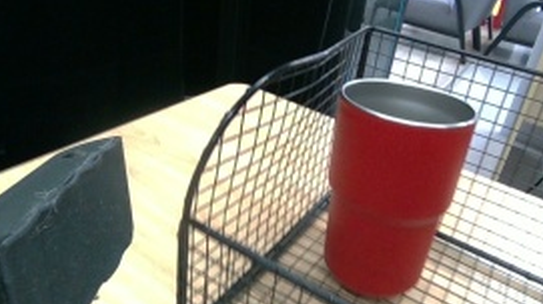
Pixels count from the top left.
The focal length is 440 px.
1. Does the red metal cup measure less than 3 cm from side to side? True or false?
False.
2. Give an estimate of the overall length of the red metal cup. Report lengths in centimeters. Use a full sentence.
Judging from the image, the red metal cup is about 15.0 cm long.
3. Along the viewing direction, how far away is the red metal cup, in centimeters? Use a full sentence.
From the look of it, the red metal cup is 24.8 cm from the camera.
